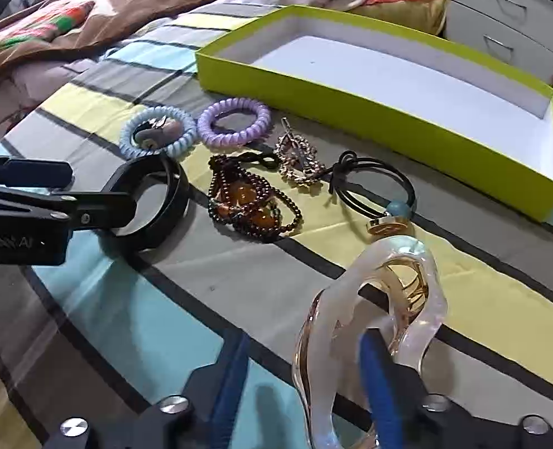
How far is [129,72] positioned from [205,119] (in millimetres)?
162

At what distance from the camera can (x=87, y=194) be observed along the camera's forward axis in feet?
0.488

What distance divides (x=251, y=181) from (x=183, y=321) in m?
0.083

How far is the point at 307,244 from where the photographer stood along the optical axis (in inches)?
6.75

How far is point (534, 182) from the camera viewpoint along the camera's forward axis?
0.155 m

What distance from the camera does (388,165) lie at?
19.4cm

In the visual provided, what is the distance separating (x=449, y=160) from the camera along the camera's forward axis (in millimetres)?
185

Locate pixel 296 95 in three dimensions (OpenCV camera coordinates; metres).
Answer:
(0.012, -0.087, 0.219)

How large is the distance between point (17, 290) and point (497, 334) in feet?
0.881

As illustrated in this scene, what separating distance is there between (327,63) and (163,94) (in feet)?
0.481

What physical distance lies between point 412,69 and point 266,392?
0.291 meters

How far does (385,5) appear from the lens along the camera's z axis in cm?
77.6

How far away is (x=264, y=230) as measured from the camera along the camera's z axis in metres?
0.173

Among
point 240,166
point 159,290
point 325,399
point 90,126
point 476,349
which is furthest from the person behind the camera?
point 90,126

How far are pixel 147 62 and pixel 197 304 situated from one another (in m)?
0.290

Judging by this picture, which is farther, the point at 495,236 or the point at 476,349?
the point at 495,236

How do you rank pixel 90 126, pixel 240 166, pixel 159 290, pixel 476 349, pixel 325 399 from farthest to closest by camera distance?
pixel 90 126
pixel 240 166
pixel 159 290
pixel 476 349
pixel 325 399

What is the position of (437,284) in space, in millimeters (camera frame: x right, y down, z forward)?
(61, 22, 119)

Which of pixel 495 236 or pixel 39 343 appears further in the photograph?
pixel 495 236

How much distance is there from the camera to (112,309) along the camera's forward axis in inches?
6.13

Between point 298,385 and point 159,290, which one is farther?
point 159,290

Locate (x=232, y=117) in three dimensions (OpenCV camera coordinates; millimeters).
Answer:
(-32, -78, 241)

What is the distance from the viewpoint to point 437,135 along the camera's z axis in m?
0.178
